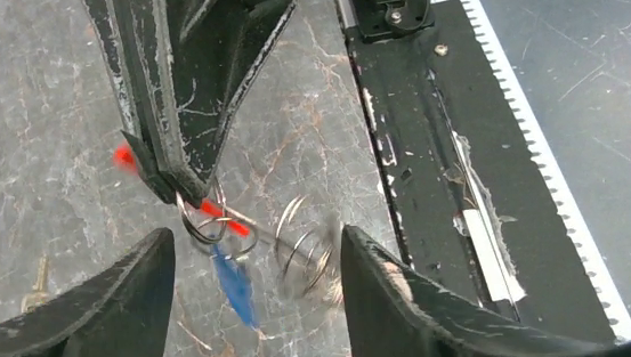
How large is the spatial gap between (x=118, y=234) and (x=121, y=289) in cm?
33.0

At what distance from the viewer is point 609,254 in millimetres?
360

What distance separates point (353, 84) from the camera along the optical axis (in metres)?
0.453

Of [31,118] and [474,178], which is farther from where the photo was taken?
[31,118]

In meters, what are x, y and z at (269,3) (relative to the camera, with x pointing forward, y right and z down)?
(0.152, -0.014, -0.054)

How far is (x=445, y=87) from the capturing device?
44.0cm

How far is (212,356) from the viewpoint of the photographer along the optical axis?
1.134 feet

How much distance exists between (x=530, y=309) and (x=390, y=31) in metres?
0.267

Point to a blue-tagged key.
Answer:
[233, 287]

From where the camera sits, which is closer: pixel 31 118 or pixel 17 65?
pixel 31 118

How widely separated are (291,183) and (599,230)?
225mm

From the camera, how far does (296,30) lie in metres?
0.491

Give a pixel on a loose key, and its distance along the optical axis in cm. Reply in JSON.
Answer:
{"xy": [39, 284], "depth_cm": 38.0}

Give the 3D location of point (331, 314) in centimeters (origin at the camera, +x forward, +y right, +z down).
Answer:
(35.5, 1.0, 9.7)

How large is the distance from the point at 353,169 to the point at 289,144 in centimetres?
6.0

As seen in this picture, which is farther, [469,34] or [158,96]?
[469,34]

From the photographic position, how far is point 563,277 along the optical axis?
354 millimetres

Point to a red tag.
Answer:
[240,228]

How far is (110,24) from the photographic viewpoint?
4.19 inches

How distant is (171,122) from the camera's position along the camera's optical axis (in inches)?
4.12
